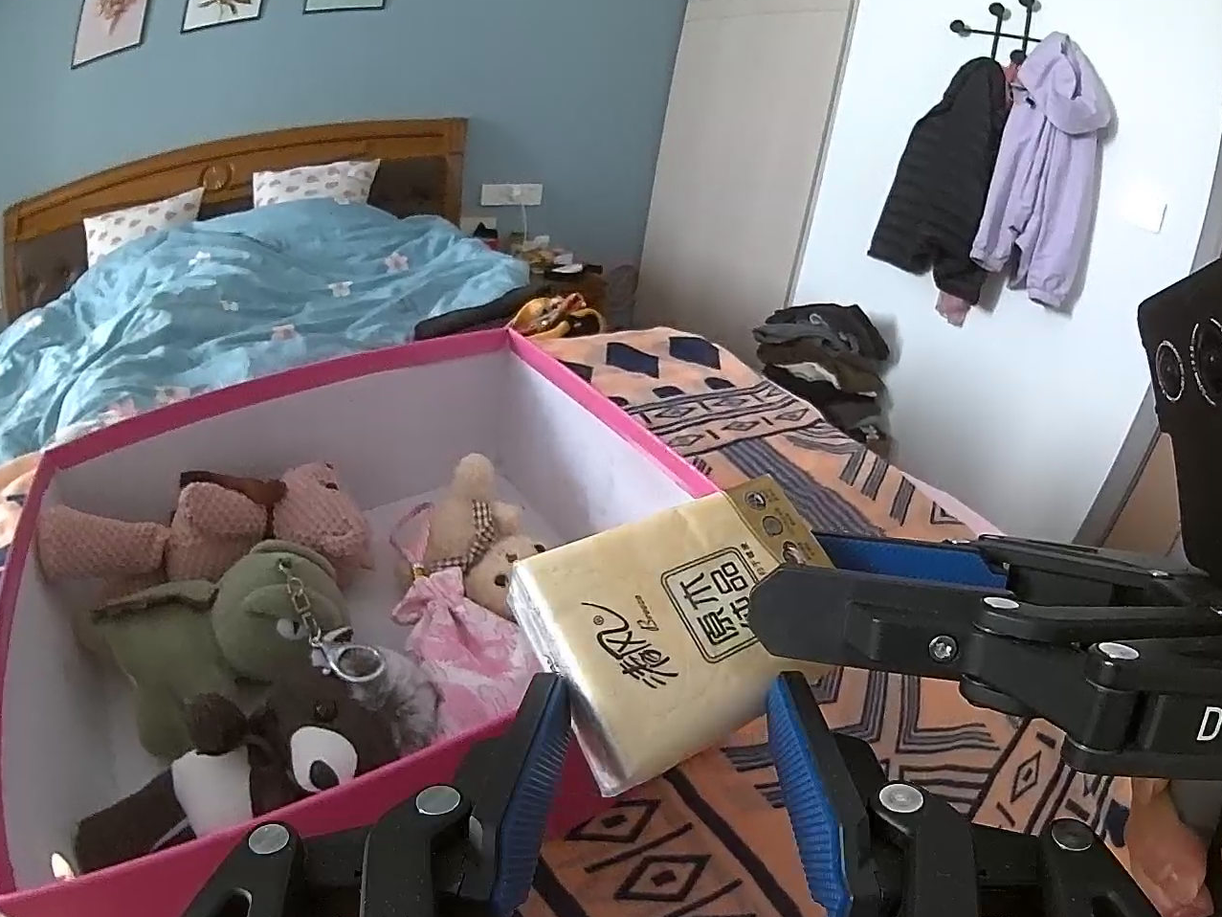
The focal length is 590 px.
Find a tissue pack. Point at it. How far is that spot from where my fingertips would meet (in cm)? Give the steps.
Where the fingertips would meet: pixel (672, 693), depth ≈ 13.1 cm
Tissue pack: pixel (670, 630), depth ≈ 12.4 cm
Ahead = object depth - fingertip depth = 12.4 - 13.1 = -0.7 cm
Right of the fingertips ≈ 0.0 cm
Down from the fingertips ≈ -1.5 cm
Straight-line distance = √(ahead² + right² + down²) = √((-0.7)² + 0.0² + (-1.5)²) = 1.7 cm
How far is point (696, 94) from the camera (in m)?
1.801
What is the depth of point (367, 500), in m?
0.330
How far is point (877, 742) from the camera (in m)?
0.279
